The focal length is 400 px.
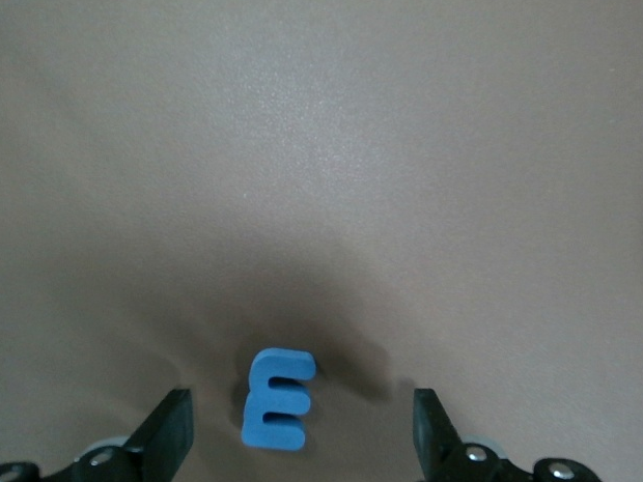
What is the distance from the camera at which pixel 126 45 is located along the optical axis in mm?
144

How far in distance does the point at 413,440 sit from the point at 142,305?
11.3 centimetres

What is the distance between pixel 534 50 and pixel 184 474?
0.213m

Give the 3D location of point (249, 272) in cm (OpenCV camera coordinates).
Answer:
(-2.7, 1.2, 15.1)

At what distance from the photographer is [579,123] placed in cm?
15.6

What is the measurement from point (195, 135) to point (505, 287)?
0.434 ft

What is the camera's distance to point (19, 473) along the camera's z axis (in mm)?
98

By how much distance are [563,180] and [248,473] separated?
0.555 ft

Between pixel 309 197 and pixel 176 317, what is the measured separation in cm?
6.7

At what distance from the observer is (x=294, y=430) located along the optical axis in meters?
0.149

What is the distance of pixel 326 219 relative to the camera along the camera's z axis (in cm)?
15.2

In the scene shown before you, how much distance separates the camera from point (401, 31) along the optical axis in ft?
0.493

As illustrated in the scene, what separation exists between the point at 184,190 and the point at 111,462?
0.088 meters

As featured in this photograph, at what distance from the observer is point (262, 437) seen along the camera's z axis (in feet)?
0.484

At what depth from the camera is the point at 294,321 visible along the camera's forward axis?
15.3 centimetres

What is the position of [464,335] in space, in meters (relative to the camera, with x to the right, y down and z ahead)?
(0.057, 0.037, 0.158)

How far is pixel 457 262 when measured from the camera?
6.14 inches

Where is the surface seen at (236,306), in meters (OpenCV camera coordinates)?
(-0.032, 0.025, 0.151)
